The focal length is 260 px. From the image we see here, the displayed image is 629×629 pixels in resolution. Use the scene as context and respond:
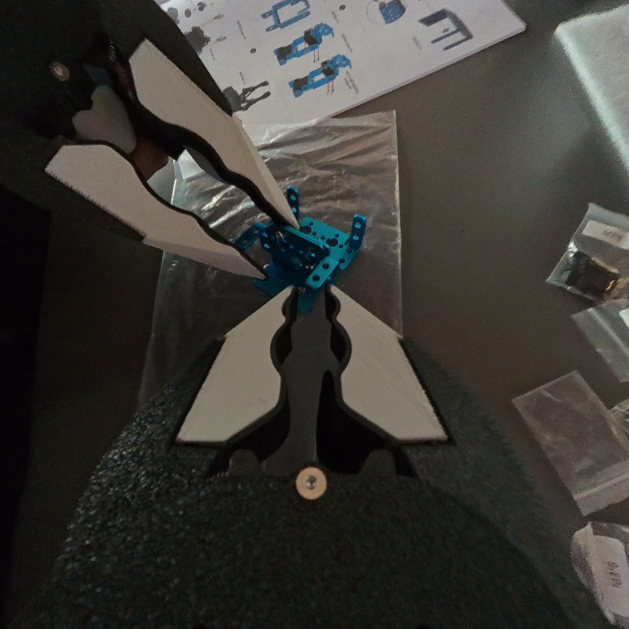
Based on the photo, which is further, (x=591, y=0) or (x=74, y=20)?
(x=591, y=0)

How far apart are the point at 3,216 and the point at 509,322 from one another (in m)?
0.36

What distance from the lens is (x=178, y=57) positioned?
11.6 cm

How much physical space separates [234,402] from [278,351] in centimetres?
2.9

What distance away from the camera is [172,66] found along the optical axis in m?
0.12

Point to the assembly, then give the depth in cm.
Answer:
(306,245), 15.3 cm

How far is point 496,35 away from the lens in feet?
0.66

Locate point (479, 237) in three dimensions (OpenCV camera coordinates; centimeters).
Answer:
(10.7, -5.0, 17.1)

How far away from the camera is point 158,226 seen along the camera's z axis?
125 mm

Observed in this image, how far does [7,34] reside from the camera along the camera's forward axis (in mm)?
93

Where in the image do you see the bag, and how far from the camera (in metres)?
(340, 163), 0.199 metres

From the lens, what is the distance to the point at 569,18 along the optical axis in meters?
0.20

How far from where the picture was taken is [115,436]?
0.587 feet

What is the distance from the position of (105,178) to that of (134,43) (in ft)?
0.18

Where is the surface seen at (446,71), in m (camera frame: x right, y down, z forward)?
(0.101, -0.186, 0.202)

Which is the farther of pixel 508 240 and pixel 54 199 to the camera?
pixel 508 240

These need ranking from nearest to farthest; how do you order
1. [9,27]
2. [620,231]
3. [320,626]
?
1. [320,626]
2. [9,27]
3. [620,231]

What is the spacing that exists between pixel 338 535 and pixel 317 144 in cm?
23.2

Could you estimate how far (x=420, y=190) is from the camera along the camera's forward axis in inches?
7.27
